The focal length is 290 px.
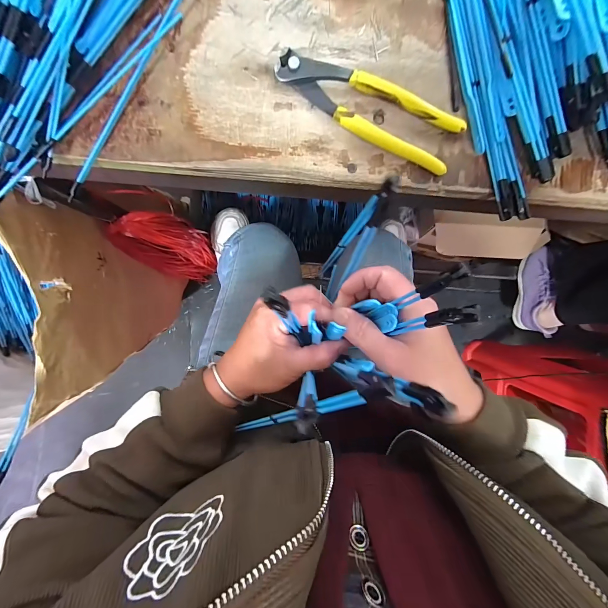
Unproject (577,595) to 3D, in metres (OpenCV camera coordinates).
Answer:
(0.114, 0.122, 0.120)

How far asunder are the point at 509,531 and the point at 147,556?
0.182m

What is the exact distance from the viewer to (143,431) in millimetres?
231

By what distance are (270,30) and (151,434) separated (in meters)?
0.354

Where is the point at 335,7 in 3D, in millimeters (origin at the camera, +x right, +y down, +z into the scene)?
(28, -257, 251)

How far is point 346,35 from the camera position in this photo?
25.2 cm

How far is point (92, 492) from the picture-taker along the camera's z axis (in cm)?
22.4

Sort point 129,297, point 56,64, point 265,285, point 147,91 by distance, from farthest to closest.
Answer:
point 129,297
point 265,285
point 147,91
point 56,64

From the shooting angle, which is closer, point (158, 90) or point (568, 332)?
point (158, 90)

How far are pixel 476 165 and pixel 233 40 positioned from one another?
238mm

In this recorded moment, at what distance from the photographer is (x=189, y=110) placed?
245 millimetres

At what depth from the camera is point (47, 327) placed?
31.2 cm

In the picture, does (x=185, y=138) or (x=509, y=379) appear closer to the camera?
(x=185, y=138)

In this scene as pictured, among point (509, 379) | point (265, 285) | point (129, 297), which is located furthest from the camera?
point (509, 379)

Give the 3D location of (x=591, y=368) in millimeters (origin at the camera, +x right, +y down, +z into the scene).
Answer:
(868, 195, 870)

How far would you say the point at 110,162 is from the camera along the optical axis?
0.245m

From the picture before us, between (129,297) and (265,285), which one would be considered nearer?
(265,285)

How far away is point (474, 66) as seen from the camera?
24.6 centimetres

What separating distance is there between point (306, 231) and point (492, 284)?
70.5 cm

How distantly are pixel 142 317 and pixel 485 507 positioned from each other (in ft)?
1.924

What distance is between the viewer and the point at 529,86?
23.3 cm

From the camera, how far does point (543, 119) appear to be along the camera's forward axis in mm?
231

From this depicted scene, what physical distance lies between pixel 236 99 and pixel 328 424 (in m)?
0.304
